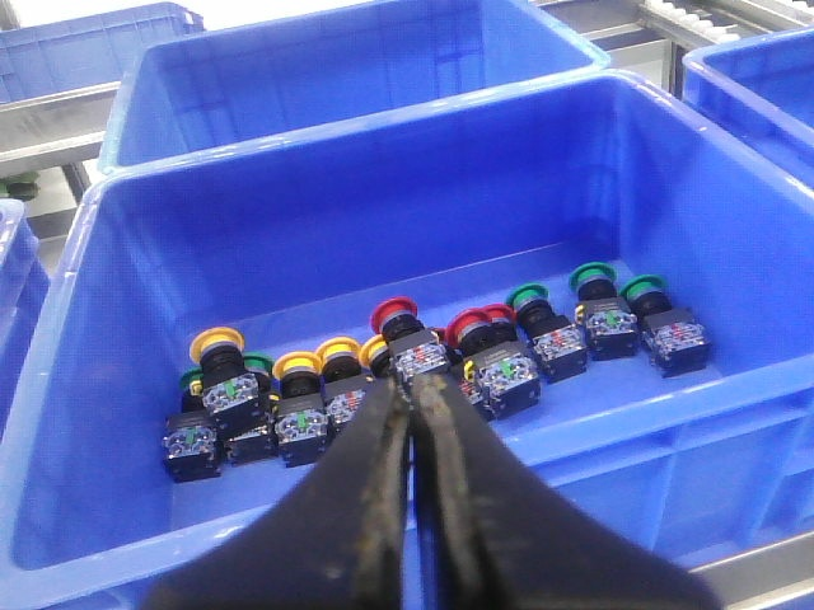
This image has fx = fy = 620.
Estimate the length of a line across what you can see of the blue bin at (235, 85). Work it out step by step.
Actual size ≈ 42.6 cm
Opposite edges: (114, 110), (564, 26)
Size in the image = √((564 - 114)² + (110 - 26)²) = 458 px
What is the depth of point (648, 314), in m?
0.47
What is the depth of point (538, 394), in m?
0.42
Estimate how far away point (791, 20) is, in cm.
93.9
